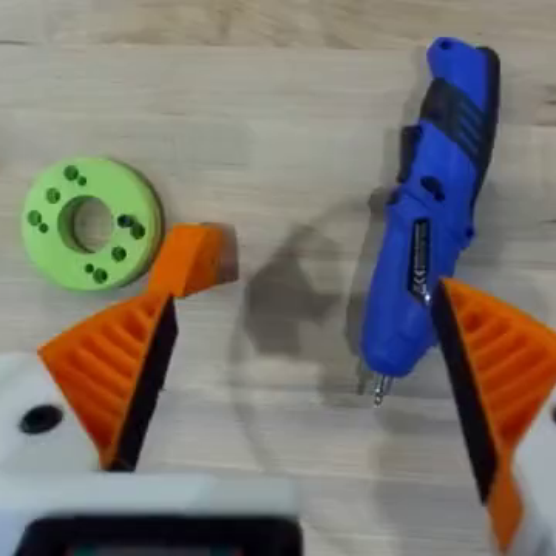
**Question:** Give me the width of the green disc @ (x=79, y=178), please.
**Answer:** about 9.1 centimeters

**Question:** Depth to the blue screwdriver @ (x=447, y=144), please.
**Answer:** about 32.8 centimeters

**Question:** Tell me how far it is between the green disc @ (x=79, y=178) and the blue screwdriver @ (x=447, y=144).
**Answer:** about 23.1 centimeters

